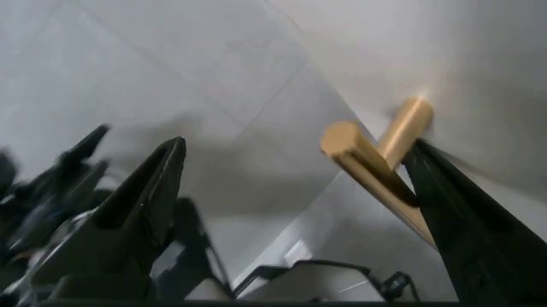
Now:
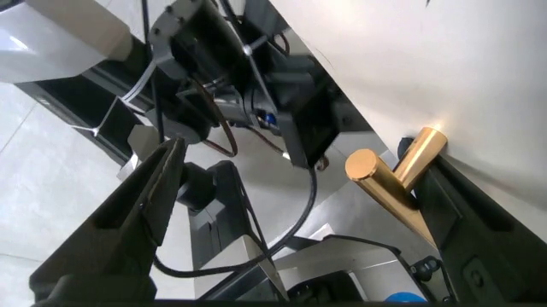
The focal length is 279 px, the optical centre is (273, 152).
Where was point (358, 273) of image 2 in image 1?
[331, 298]
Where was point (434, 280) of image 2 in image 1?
[405, 295]
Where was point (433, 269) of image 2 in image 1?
[402, 285]
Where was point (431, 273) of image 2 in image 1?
[401, 289]
